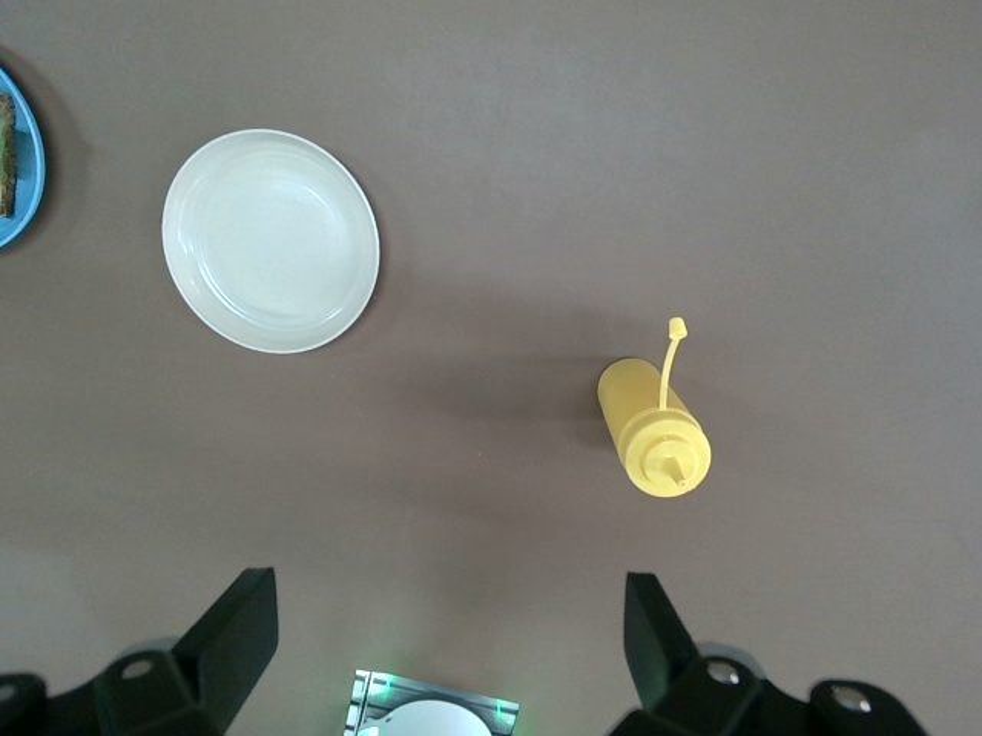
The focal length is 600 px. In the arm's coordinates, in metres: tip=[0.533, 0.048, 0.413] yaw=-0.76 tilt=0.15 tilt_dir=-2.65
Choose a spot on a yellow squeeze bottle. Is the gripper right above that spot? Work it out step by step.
Yellow squeeze bottle: at (660, 440)
Spot straight below the gripper: (499, 320)
Offset right in the picture ≈ 0.117 m
Offset up in the picture ≈ -0.057 m
Picture right, in the arm's axes = (cos(yaw), sin(yaw)) = (cos(-0.76), sin(-0.76)) = (0.725, -0.689)
Picture up, in the arm's axes = (-sin(yaw), cos(yaw)) = (0.689, 0.725)
Move = offset right × picture right + offset up × picture up = 0.117 × (0.725, -0.689) + (-0.057) × (0.689, 0.725) = (0.046, -0.122) m
Goal = tip + move = (0.533, 0.048) + (0.046, -0.122) = (0.579, -0.074) m
Length of the move = √(0.046² + (-0.122)²) = 0.130 m
Lined up (within 0.02 m)? 0.130 ≥ 0.02, so no
